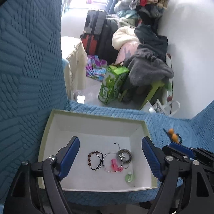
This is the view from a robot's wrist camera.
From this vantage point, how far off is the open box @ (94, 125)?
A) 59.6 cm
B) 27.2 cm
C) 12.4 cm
B
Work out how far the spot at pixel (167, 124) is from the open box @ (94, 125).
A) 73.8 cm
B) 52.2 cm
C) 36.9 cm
C
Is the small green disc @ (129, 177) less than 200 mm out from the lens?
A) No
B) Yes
A
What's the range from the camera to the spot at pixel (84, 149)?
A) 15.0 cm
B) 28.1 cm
B
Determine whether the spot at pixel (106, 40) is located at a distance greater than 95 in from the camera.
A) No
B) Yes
A
